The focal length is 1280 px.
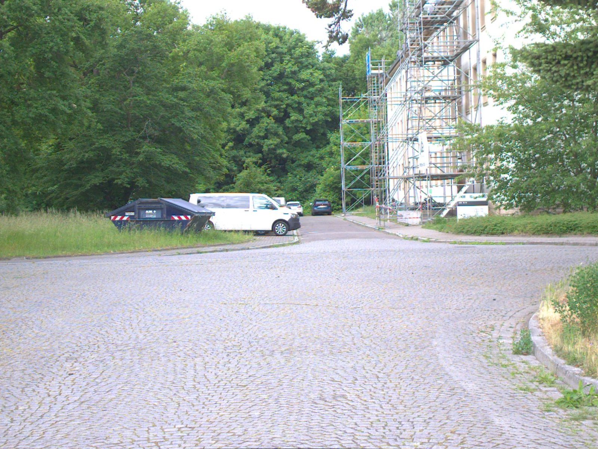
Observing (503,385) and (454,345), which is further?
(454,345)

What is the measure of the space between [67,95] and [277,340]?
46.0 m

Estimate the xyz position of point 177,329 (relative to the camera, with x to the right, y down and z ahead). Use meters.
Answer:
(-1.52, 1.30, 15.98)

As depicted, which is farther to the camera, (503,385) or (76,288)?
(76,288)

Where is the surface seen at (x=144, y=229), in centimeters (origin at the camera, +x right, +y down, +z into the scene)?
(-546, 18, 4507)

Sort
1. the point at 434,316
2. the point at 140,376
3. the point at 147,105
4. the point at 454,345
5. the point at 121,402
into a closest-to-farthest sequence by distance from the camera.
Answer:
the point at 121,402, the point at 140,376, the point at 454,345, the point at 434,316, the point at 147,105

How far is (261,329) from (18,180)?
45.7 metres

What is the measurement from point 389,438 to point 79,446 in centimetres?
205

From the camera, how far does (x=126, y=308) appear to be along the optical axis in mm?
19335

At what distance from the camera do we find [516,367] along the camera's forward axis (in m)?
12.0

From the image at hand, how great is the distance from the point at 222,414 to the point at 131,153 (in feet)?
208

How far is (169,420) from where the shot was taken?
9430 mm

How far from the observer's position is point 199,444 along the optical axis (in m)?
8.36

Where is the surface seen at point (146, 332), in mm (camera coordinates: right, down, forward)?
(-1859, 1313, 15625)

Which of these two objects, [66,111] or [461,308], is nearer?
[461,308]

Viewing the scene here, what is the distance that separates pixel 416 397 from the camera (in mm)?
10314

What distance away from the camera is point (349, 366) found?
1219 cm

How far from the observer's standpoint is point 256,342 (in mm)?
14267

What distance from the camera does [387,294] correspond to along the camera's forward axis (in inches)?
803

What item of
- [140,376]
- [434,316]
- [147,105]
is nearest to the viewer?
[140,376]

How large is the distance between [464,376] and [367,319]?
522 centimetres

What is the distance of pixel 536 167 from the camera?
4631 centimetres

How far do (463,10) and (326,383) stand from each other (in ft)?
176
